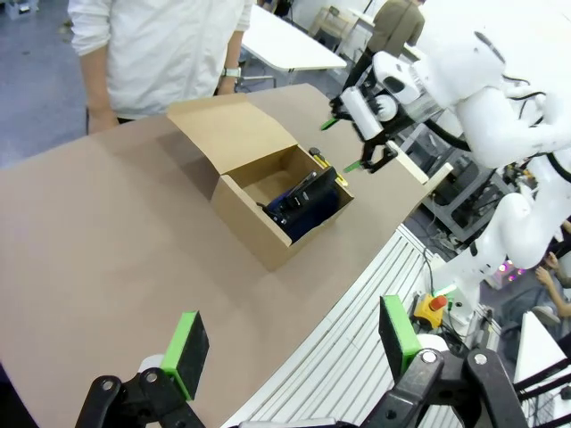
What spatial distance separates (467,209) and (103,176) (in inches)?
113.42

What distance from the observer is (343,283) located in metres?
0.65

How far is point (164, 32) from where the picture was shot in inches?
24.38

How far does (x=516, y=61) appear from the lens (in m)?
2.83

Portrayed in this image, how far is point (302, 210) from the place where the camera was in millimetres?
594

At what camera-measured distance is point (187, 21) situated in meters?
0.63

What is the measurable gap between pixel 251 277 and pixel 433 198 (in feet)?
8.21

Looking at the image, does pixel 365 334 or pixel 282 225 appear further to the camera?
pixel 365 334

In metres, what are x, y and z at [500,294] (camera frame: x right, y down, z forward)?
(2.000, 0.708, 2.499)

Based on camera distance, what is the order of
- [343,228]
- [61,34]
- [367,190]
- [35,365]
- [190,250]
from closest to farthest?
[35,365]
[190,250]
[343,228]
[367,190]
[61,34]

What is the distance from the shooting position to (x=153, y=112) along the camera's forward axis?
0.80 m

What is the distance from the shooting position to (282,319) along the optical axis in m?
0.55

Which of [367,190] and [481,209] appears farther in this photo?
[481,209]

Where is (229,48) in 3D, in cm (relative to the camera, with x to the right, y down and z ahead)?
(-16.6, -50.6, 86.2)

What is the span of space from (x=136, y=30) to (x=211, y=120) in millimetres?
283

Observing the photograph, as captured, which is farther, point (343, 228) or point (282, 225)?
point (343, 228)

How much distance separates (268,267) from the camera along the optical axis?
1.947 ft

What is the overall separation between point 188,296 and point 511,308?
2570mm

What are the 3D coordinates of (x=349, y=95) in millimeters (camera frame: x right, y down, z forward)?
(90, -173, 428)

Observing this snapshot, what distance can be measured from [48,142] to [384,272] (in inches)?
74.84

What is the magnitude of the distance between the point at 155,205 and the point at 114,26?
0.43m

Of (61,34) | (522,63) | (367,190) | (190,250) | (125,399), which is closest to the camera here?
(125,399)

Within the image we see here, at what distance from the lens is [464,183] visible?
2.48m
